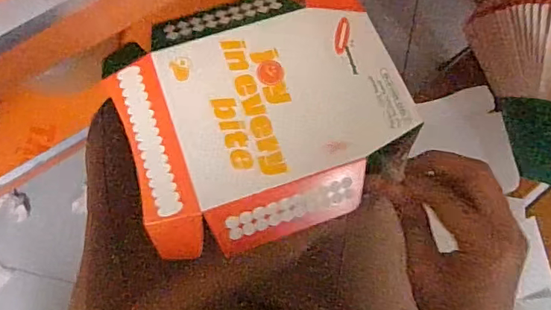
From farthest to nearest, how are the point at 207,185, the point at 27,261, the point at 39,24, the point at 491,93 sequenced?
the point at 27,261 → the point at 491,93 → the point at 207,185 → the point at 39,24

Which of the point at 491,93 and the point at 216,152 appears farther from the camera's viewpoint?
the point at 491,93

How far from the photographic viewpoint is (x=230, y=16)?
33.2 centimetres

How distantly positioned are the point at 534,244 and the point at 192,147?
51.3cm

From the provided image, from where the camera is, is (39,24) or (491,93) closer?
(39,24)

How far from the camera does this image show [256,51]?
0.32 m

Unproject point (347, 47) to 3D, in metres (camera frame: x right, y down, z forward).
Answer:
(0.048, -0.073, 0.330)

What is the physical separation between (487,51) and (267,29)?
43.4 cm

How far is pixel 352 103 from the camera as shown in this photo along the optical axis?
31.7 cm

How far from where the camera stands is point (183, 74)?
310mm

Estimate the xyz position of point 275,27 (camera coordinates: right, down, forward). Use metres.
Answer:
(0.000, -0.085, 0.325)

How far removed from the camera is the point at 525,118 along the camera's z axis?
60.4 centimetres

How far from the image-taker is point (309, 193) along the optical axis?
30.8cm

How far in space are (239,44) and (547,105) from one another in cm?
40.7

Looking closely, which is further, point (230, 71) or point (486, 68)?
point (486, 68)

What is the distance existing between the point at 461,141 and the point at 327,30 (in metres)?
0.42

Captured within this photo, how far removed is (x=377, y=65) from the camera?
1.084ft

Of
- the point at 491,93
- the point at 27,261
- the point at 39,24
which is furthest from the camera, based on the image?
the point at 27,261

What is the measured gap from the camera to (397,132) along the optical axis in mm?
316

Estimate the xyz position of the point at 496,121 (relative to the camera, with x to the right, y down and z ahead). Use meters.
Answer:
(0.287, -0.044, 0.652)

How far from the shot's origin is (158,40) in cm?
32.0

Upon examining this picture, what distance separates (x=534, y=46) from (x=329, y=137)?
0.38 meters

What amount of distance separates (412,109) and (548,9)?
1.015 ft
